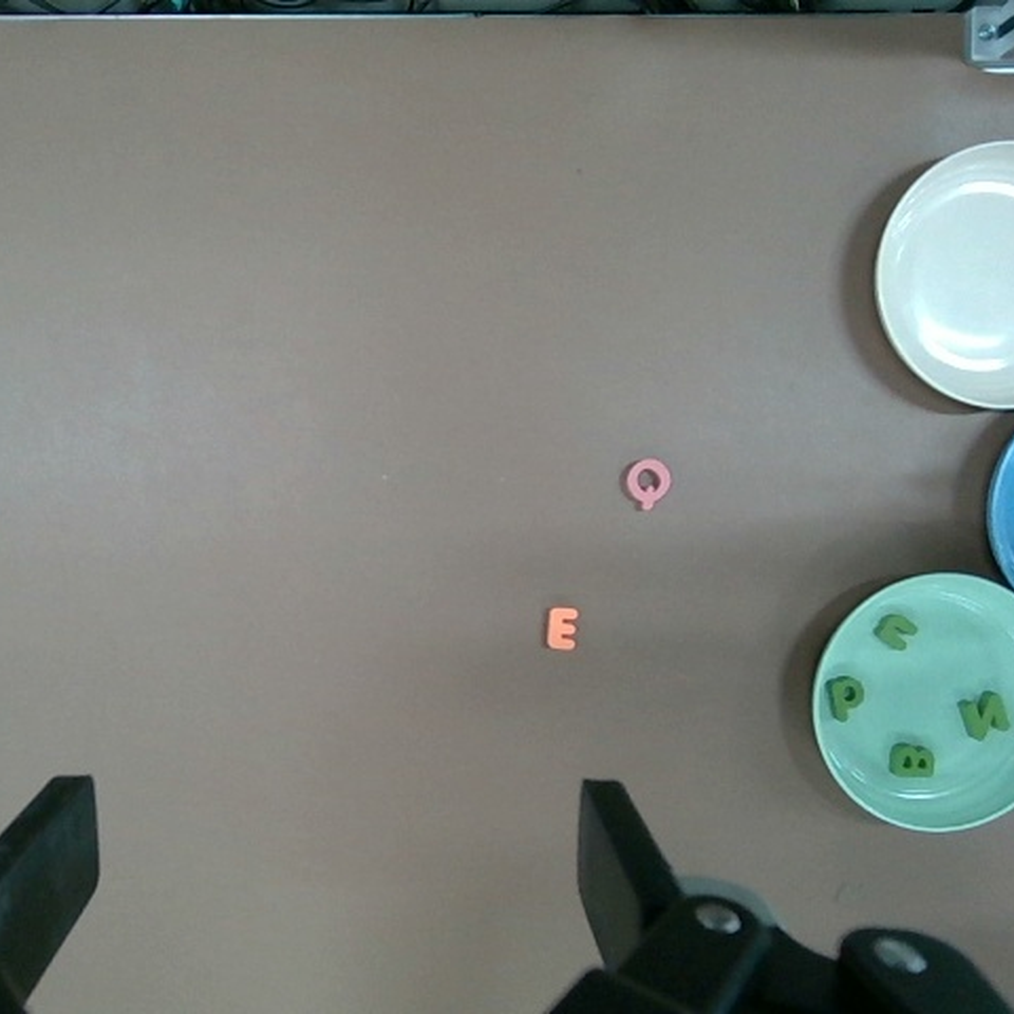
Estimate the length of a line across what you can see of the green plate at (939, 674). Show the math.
Real size ≈ 19.7 cm
Edge pixels: (935, 575), (935, 831)
Size in pixels = 831 − 575 = 256 px
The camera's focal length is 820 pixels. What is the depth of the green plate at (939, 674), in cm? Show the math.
Depth = focal length × real size ÷ size in pixels = 820 × 19.7 ÷ 256 = 63.1 cm
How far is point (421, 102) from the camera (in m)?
0.621
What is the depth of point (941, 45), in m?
0.628
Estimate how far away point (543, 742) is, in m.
0.640
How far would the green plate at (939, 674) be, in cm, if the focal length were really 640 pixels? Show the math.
Depth = focal length × real size ÷ size in pixels = 640 × 19.7 ÷ 256 = 49.2 cm
